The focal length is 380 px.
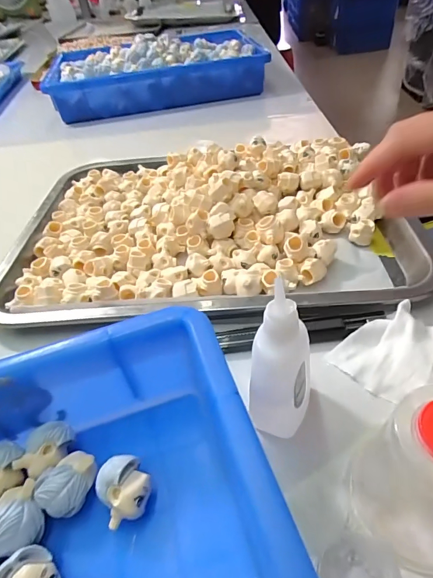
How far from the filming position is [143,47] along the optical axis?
2.142 feet

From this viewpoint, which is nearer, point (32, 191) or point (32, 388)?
point (32, 388)

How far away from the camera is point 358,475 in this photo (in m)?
0.180

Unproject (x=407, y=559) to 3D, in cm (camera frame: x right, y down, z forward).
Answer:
(8.0, 11.2, 15.5)

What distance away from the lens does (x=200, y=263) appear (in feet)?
0.992

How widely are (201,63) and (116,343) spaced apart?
22.19 inches

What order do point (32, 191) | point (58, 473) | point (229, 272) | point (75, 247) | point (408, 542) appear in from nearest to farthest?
point (408, 542) → point (58, 473) → point (229, 272) → point (75, 247) → point (32, 191)

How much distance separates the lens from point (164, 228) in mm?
340

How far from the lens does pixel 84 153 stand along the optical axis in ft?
2.049

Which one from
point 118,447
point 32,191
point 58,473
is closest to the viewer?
point 58,473

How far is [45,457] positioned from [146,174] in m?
0.326

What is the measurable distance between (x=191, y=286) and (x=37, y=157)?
1.540 feet

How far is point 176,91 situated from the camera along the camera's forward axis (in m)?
0.631

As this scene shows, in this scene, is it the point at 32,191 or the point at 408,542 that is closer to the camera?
the point at 408,542

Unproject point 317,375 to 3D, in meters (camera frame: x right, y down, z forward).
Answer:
(0.063, 0.054, 0.236)

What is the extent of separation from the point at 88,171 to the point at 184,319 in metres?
0.336

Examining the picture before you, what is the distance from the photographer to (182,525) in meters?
0.181

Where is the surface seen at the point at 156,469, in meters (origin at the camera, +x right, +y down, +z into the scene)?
(-0.032, 0.095, 0.202)

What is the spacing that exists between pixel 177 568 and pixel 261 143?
14.14 inches

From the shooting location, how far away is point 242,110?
0.624 meters

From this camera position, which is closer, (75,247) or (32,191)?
(75,247)

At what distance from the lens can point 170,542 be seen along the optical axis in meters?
0.176

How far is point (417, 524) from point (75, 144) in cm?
63.1
